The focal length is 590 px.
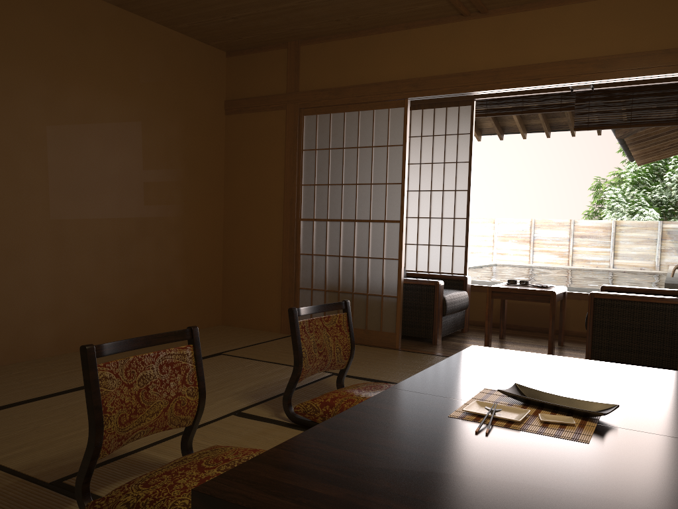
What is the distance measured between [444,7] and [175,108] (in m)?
2.27

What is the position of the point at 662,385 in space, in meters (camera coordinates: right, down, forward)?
(1.25, 0.46, 2.26)

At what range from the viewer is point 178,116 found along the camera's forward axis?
488 centimetres

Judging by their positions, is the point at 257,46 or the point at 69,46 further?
the point at 257,46

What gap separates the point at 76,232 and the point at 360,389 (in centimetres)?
249

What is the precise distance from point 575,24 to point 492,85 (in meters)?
0.64

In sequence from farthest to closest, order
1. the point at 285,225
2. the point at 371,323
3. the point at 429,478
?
1. the point at 371,323
2. the point at 285,225
3. the point at 429,478

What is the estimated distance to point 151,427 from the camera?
2.00 metres

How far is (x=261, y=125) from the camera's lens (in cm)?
517

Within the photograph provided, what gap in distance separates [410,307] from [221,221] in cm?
191

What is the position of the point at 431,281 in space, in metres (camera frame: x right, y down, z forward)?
(0.76, 0.12, 4.81)

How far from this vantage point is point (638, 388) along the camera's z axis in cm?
221

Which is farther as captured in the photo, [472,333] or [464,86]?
[472,333]

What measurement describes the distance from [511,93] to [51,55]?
403cm

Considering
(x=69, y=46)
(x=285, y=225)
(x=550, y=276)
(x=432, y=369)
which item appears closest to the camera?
(x=432, y=369)

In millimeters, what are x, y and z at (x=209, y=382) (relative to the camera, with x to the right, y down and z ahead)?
(-763, 682, 3461)

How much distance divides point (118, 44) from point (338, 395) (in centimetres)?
320

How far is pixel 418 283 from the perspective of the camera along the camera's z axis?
4872mm

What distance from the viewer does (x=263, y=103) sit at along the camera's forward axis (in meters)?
5.14

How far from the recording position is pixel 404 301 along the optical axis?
16.2ft

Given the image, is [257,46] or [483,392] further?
[257,46]

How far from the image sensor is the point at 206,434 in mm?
2588

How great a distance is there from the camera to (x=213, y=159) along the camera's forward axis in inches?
208
